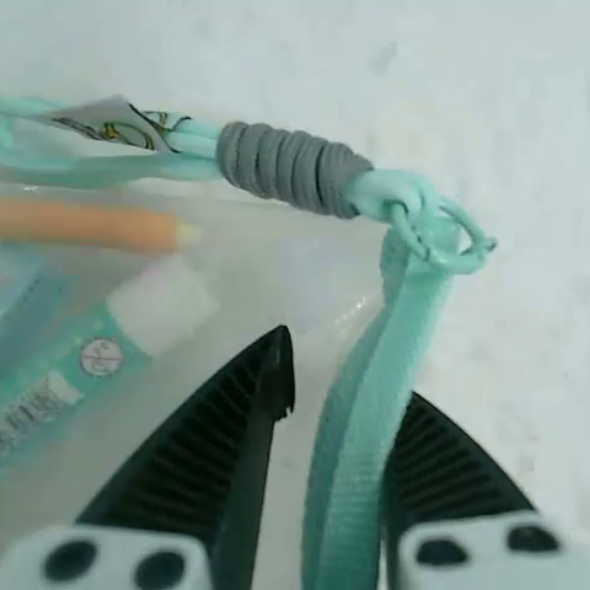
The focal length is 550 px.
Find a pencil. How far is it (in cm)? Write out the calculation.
Pixel: (62, 219)
Opposite edges: (68, 243), (72, 204)
Span in pixels = √((72 − 68)² + (243 − 204)²) = 39 px
True span ≈ 1.1 cm
Depth = focal length × true span ÷ span in pixels = 550 × 1.1 ÷ 39 = 15.5 cm
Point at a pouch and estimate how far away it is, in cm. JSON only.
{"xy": [358, 429], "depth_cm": 10.5}
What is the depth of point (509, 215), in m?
0.16
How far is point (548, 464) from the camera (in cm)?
15.7
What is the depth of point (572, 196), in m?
0.16
